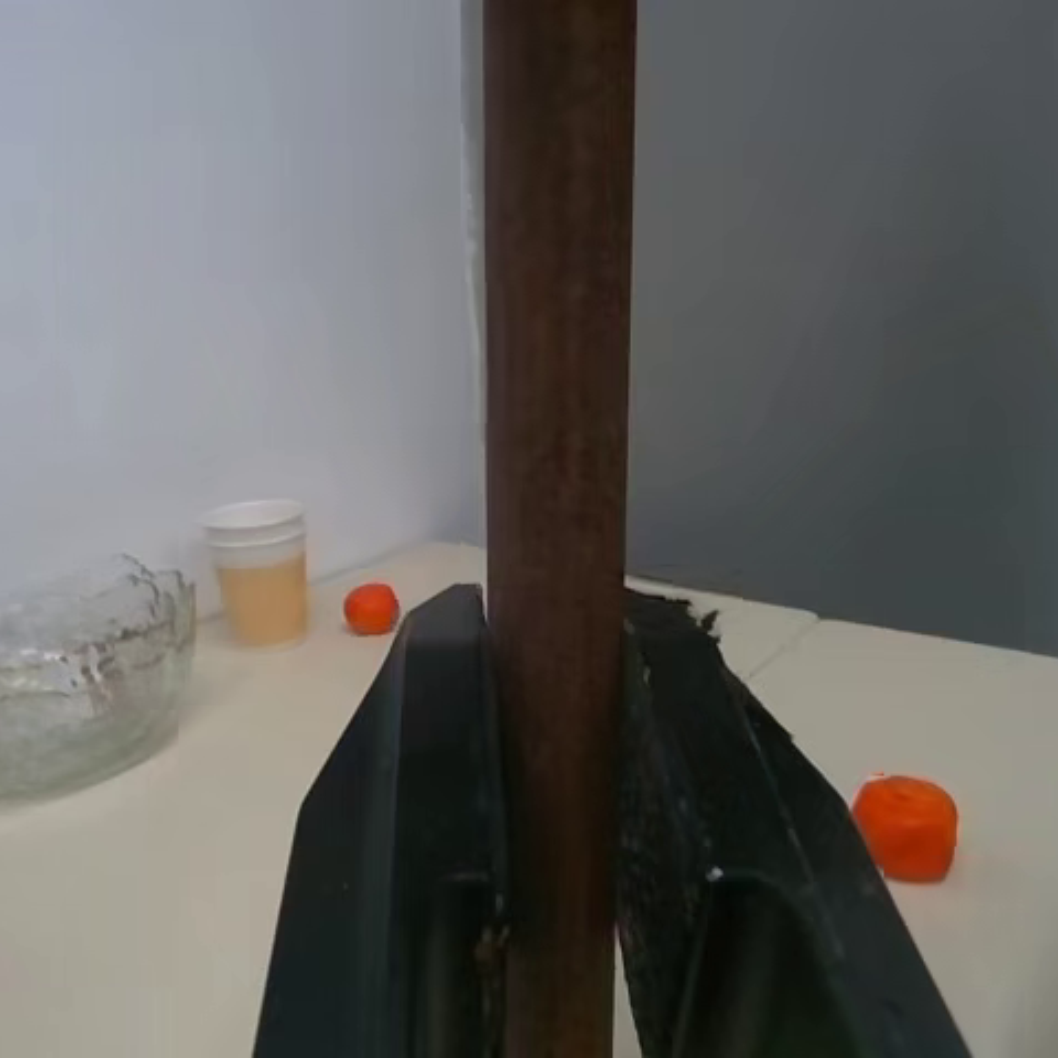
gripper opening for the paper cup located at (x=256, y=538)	6.1 cm
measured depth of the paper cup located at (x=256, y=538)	61.1 cm
